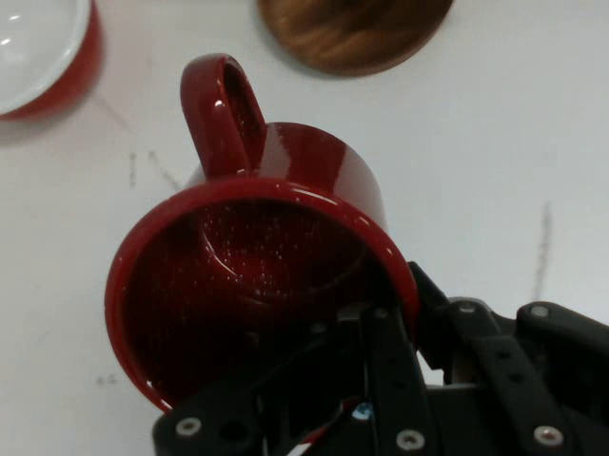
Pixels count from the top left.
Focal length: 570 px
[INFO] the point at x=470, y=122 range from camera (cm): 39
[INFO] the point at x=35, y=45 range from camera (cm): 44
[INFO] the point at x=544, y=290 range from camera (cm): 36
